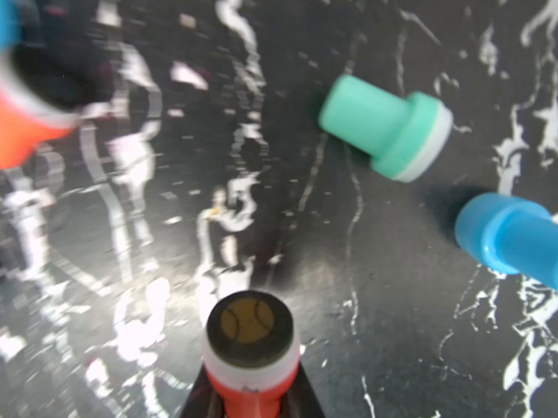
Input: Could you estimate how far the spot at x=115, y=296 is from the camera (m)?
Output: 0.119 m
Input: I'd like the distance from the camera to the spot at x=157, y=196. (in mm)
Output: 109 mm
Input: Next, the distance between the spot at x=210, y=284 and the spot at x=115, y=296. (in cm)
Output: 4.1 cm
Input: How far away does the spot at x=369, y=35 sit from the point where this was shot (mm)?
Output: 102 mm
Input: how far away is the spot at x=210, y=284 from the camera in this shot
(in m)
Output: 0.121 m
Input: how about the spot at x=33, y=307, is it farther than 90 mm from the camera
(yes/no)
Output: Yes
